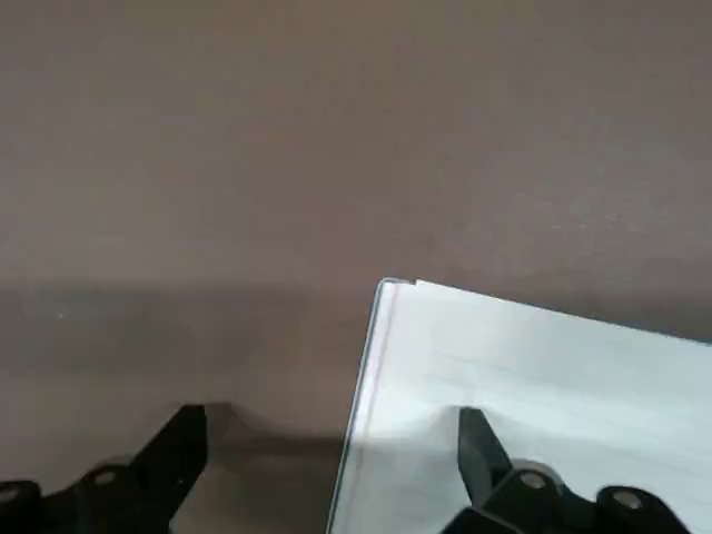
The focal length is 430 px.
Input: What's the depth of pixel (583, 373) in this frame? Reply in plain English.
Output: It's about 14.0 cm away.
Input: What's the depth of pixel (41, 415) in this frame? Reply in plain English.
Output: It's about 15.3 cm away.
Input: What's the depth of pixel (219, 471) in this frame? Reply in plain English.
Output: It's about 15.2 cm away.
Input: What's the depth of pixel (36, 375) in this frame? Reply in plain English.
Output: It's about 15.3 cm away.
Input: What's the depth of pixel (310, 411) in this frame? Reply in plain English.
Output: It's about 15.1 cm away.
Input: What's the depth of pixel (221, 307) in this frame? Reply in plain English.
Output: It's about 15.2 cm away.
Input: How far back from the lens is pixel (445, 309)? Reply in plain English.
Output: It's about 14.3 cm away.
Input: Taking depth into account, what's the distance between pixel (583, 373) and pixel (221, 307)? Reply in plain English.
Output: It's about 12.4 cm.
